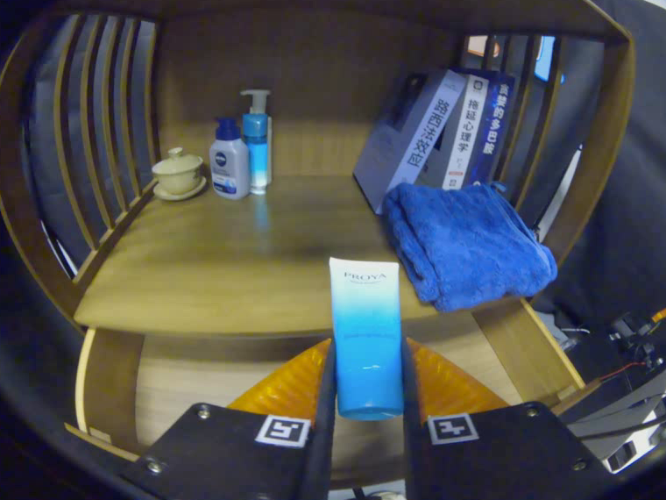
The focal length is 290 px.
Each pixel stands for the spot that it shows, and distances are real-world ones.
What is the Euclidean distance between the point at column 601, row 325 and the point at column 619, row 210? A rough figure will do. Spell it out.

Fifty-four centimetres.

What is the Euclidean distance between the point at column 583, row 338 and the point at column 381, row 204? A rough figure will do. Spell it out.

One hundred thirteen centimetres.

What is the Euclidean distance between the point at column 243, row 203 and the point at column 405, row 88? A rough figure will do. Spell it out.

Thirty-two centimetres.

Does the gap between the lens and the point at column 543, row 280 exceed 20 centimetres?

Yep.

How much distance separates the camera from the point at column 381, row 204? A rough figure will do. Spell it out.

Thirty-eight centimetres.

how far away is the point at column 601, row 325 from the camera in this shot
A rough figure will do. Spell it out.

Seventy-three centimetres.

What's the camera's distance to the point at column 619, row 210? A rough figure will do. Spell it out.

Sixty-one centimetres.

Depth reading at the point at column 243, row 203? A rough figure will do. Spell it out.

Forty-one centimetres.

